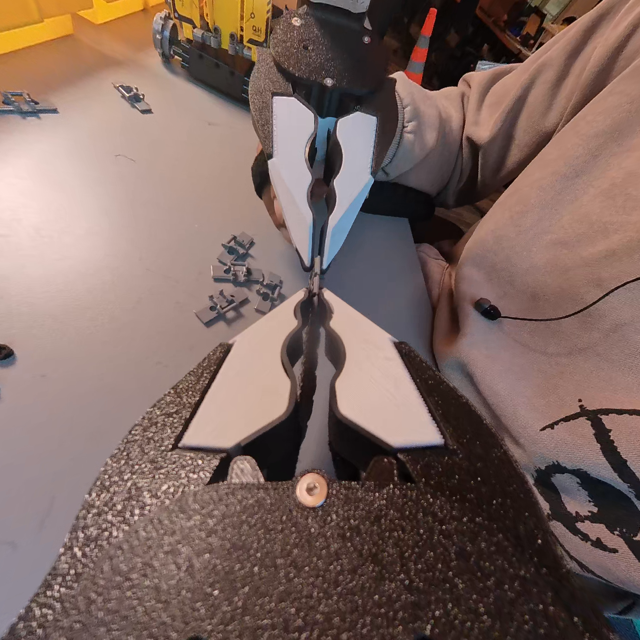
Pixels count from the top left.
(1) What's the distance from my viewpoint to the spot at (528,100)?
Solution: 27.2 centimeters.
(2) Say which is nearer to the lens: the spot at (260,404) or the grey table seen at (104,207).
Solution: The spot at (260,404).
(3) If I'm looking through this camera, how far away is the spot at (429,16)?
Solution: 170.4 centimeters.
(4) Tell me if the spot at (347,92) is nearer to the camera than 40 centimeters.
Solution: Yep.
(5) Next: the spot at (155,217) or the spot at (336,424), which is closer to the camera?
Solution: The spot at (336,424).
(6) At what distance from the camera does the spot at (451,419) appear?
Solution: 7.1 centimeters.
